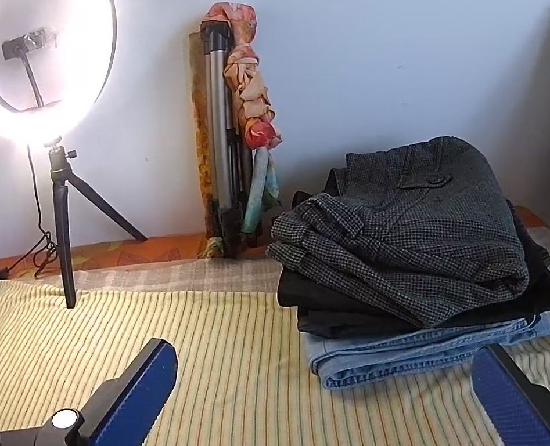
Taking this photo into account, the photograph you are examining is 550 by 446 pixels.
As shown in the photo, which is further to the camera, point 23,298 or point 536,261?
point 23,298

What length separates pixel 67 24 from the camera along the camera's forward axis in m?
0.38

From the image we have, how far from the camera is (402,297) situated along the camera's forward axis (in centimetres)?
25.6

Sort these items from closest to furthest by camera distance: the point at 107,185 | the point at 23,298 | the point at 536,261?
the point at 536,261 < the point at 23,298 < the point at 107,185

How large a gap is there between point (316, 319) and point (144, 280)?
260mm

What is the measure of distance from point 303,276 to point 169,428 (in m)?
0.18

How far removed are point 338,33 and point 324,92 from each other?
0.09 m

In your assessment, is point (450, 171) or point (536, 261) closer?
point (536, 261)

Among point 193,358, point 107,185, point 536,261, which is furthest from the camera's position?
point 107,185

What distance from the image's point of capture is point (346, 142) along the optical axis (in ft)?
1.64

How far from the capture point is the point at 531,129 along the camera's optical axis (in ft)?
1.60

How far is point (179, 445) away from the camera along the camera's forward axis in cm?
24.4

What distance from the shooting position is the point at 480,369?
0.09 metres

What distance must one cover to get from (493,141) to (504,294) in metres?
0.37

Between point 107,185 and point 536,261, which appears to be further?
point 107,185

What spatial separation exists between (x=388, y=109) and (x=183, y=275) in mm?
359

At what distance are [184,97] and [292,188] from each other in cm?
20.4

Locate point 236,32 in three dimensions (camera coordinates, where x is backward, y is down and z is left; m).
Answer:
(-0.376, -0.220, 0.050)

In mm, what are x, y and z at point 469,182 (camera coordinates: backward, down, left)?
(-333, -44, -199)

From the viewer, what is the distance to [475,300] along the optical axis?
0.25m

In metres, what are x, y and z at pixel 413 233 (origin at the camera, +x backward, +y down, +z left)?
(-0.279, 0.008, -0.112)

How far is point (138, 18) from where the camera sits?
15.57 inches

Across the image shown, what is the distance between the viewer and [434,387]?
26.0cm
